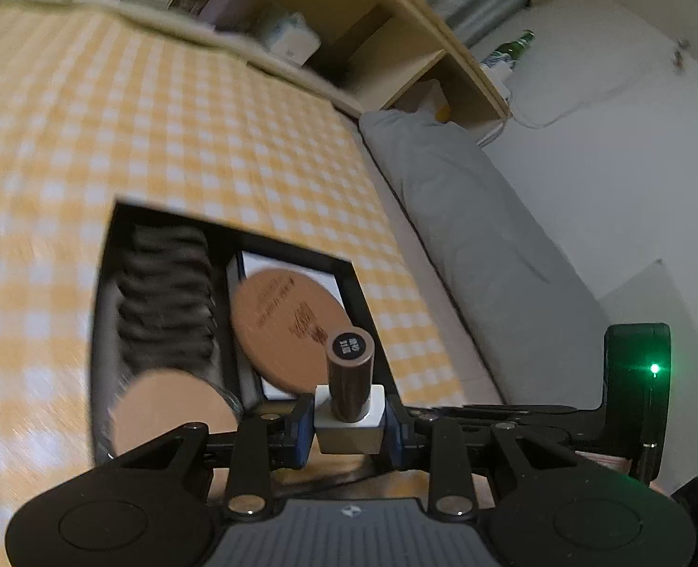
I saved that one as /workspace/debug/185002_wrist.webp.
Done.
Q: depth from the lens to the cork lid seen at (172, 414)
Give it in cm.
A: approximately 14.3 centimetres
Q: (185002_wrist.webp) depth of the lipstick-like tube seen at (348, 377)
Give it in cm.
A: approximately 10.0 centimetres
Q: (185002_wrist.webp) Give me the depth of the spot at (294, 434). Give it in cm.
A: approximately 9.8 centimetres
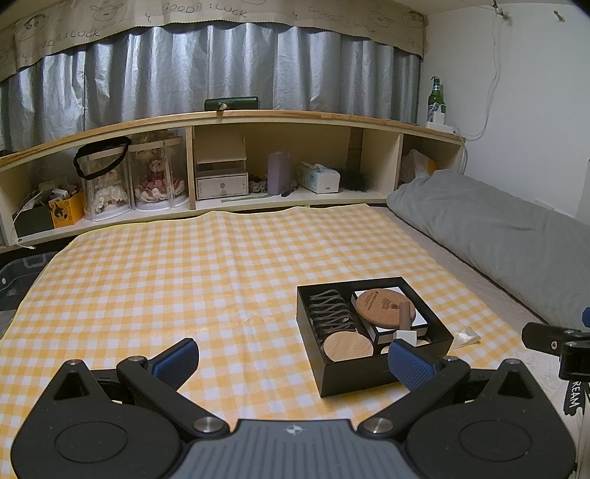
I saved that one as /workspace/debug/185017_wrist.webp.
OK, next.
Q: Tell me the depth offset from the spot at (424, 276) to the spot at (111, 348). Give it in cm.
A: approximately -25.2 centimetres
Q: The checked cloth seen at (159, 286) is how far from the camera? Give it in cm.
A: approximately 52.3 centimetres
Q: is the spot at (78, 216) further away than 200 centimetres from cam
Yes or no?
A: no
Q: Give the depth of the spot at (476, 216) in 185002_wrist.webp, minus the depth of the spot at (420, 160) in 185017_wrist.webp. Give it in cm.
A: -51.3 centimetres
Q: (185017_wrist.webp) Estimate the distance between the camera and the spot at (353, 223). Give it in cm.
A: approximately 84.4 centimetres
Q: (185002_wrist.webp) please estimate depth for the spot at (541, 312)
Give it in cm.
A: approximately 53.4 centimetres
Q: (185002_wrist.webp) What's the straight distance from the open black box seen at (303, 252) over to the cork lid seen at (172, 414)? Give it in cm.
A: approximately 16.2 centimetres
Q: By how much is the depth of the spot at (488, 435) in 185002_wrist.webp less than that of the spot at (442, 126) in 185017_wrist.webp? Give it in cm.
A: 87.9 centimetres
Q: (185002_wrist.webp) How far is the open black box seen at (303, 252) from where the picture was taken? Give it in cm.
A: approximately 27.3 centimetres
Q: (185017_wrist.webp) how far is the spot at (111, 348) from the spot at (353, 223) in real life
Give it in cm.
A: approximately 70.2 centimetres
